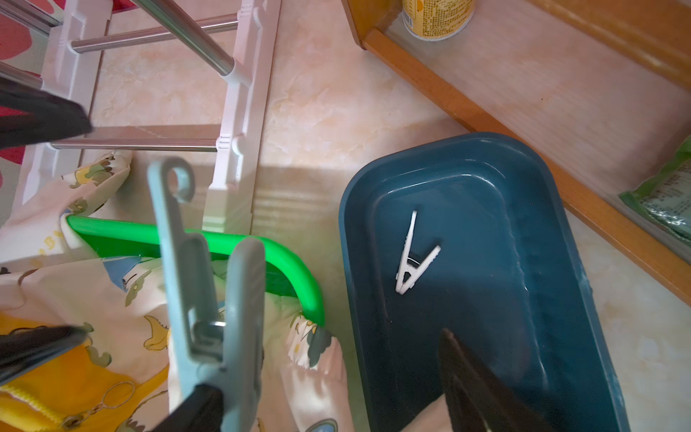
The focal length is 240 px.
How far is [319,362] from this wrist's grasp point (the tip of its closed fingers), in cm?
7.4

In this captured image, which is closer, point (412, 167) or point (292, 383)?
point (292, 383)

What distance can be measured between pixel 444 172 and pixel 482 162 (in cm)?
3.5

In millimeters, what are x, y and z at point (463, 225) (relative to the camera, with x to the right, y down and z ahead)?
(117, 17, 244)

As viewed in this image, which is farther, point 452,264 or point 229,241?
point 452,264

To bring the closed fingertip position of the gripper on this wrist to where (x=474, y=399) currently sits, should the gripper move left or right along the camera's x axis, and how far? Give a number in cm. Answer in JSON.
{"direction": "right", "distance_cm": 3.6}

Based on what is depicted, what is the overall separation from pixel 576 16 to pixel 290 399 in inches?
15.39

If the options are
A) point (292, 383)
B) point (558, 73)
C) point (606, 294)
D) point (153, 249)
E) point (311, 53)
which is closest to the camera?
point (292, 383)

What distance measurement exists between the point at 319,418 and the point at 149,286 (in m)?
0.202

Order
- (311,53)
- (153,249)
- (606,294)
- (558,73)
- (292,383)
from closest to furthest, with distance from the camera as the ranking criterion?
(292,383) → (606,294) → (558,73) → (153,249) → (311,53)

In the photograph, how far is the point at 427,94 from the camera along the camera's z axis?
10.06 inches

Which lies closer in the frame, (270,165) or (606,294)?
(606,294)

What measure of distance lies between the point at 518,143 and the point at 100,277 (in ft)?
1.293

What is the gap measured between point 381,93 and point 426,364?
0.278 m

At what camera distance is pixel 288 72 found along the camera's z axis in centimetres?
32.5

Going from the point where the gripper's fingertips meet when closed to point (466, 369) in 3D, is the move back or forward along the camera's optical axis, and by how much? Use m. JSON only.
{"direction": "back", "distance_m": 0.022}

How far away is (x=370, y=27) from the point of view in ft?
0.890

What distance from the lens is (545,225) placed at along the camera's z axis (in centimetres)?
18.9

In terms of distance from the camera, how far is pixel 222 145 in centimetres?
28.4

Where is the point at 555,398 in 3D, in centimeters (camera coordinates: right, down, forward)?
(18.0, 15.4, 20.9)

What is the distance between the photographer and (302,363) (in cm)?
15.5

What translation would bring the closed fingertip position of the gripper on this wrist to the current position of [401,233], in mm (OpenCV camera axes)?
(58, -25, 164)

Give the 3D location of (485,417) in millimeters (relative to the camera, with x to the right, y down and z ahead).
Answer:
(37, 52, 65)

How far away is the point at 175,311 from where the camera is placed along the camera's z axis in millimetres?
69

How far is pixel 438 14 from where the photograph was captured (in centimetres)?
23.0

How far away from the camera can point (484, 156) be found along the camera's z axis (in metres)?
0.224

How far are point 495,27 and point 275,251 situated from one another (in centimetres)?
30.5
